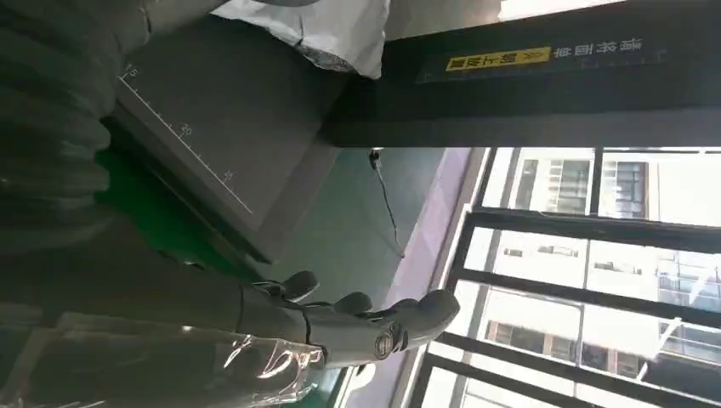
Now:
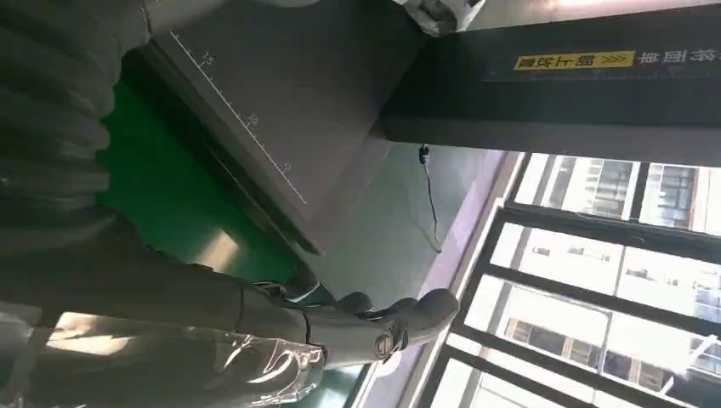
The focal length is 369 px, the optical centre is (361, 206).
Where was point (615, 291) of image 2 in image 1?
[585, 284]
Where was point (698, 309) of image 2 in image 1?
[662, 295]
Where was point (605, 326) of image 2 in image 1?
[579, 319]
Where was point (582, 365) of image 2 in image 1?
[562, 360]
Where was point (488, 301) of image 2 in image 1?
[466, 306]
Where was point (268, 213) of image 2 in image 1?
[214, 225]
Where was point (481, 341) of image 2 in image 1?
[463, 346]
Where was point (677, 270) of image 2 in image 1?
[639, 259]
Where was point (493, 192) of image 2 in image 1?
[460, 199]
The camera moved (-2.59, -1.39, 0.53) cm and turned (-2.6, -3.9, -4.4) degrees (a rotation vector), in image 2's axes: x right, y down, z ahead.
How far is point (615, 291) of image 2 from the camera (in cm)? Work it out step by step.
Match in image 1: (585, 284)
Lens distortion: small
With the camera's turn undone = (585, 284) rotated by (2.6, 3.9, 4.4) degrees = (612, 288)
Disparity in x = 612 - 615 = -3 px, too small to triangulate
Estimated depth ~ 272.3 cm
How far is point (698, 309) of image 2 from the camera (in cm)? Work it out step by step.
Match in image 1: (662, 295)
Lens distortion: small
With the camera's turn undone = (662, 295) rotated by (2.6, 3.9, 4.4) degrees = (695, 307)
Disparity in x = 695 - 698 = -3 px, too small to triangulate
Estimated depth ~ 249.0 cm
